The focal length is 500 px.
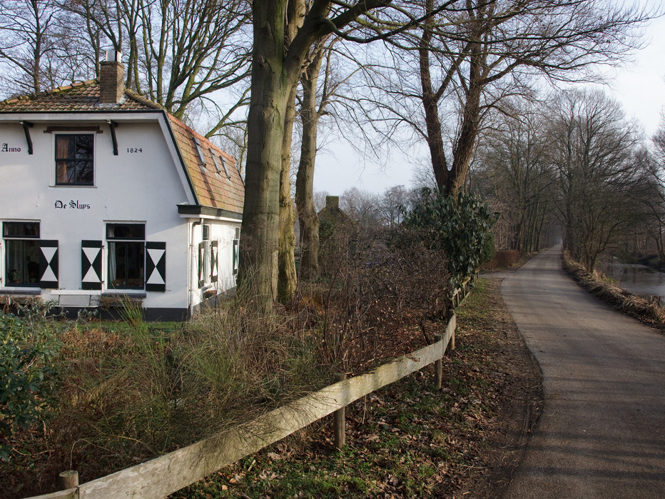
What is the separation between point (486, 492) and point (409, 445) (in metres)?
0.93

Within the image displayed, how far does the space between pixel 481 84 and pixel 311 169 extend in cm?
699

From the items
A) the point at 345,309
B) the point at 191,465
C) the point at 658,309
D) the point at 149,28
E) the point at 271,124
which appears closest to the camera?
the point at 191,465

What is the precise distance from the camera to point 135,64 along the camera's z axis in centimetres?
2179

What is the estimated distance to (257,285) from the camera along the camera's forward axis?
6.52 metres

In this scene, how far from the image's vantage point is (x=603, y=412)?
4883mm

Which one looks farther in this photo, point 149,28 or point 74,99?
point 149,28

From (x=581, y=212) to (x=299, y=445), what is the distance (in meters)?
33.8

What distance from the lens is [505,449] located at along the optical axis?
4.65 meters

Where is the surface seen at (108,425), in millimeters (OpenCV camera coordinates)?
(-1660, 1303, 3757)

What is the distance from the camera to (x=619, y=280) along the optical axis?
98.4 ft

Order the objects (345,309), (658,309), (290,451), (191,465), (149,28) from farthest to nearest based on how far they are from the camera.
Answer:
1. (149,28)
2. (658,309)
3. (345,309)
4. (290,451)
5. (191,465)

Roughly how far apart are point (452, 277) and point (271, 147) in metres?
6.03

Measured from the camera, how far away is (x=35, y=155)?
13606mm

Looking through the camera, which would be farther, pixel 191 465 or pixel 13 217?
pixel 13 217

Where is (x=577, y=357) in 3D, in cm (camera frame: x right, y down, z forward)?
(376, 165, 759)

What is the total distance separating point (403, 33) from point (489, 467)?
21.4 feet

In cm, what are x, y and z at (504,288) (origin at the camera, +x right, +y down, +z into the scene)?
(743, 166, 2141)

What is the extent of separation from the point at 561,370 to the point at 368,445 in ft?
12.3

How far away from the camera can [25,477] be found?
344 cm

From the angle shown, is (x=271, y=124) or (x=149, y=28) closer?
(x=271, y=124)

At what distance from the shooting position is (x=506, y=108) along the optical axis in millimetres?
14868

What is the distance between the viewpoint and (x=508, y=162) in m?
42.1
